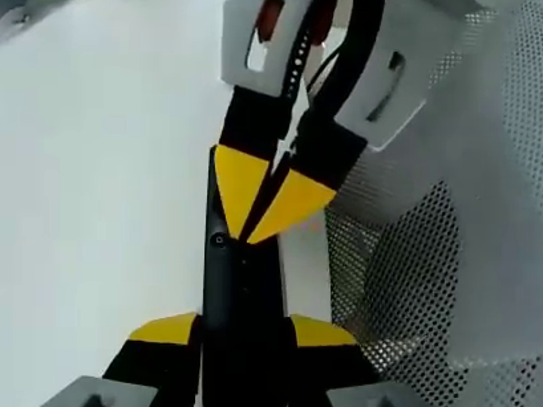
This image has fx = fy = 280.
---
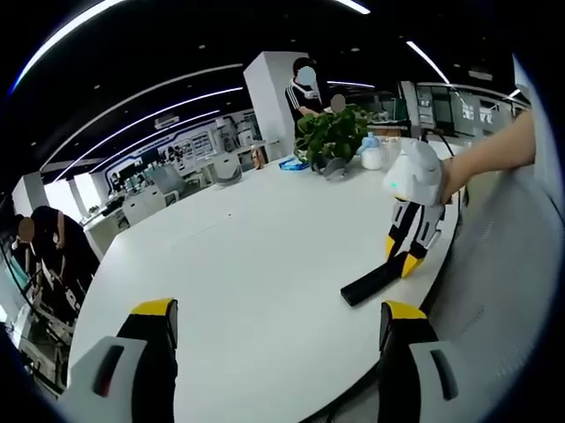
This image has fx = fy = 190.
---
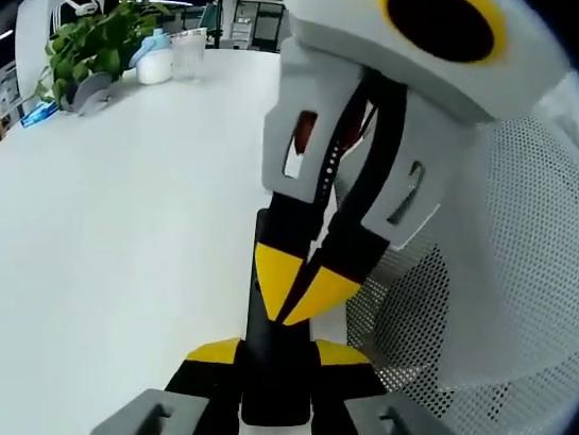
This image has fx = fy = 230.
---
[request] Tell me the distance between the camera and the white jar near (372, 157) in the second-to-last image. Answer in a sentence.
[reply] I'd estimate 66.9 centimeters.
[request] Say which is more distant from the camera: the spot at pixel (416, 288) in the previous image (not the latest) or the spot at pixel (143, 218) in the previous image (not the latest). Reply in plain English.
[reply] the spot at pixel (143, 218) in the previous image (not the latest)
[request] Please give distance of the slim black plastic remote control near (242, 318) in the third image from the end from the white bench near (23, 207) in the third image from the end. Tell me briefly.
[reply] Approximately 15.0 centimeters.
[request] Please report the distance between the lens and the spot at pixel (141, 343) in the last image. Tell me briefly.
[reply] Roughly 9.8 centimeters from the viewpoint.
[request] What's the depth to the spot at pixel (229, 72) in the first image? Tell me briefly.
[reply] About 7.9 centimeters from the camera.
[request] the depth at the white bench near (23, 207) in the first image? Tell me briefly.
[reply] Somewhere near 12.5 centimeters.
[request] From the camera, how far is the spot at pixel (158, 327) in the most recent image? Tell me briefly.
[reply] About 10.9 centimeters.
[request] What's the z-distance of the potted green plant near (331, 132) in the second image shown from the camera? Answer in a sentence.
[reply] The camera is 67.8 centimeters from the potted green plant near (331, 132) in the second image shown.
